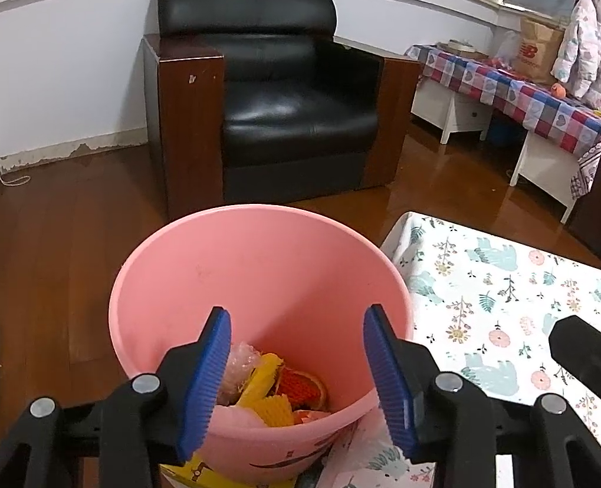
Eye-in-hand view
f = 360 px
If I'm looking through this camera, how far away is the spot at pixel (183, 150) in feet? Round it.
3
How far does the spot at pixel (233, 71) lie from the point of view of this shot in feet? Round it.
4
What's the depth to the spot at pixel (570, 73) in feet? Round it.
4
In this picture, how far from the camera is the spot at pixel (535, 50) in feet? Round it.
5
